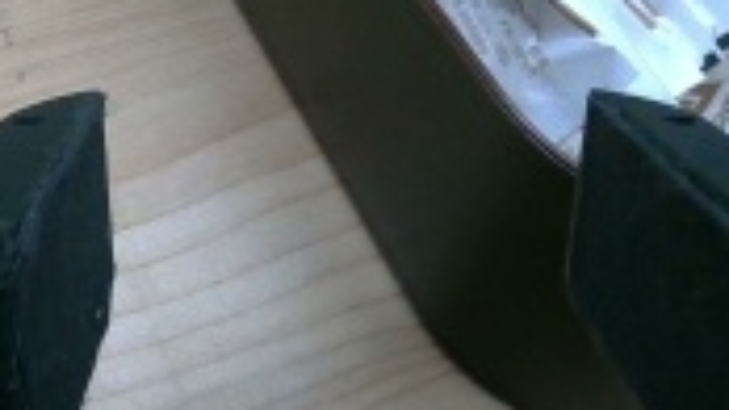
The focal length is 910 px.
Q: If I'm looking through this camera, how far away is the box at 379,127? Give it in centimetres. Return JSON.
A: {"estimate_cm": 16.4}
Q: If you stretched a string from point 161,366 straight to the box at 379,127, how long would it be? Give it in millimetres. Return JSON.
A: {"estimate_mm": 59}
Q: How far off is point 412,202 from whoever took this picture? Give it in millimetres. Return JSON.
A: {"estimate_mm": 160}
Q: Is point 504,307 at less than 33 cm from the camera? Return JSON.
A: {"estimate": true}
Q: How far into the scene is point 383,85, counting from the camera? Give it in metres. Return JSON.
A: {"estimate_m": 0.158}
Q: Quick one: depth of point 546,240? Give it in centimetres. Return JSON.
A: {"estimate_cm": 13.0}
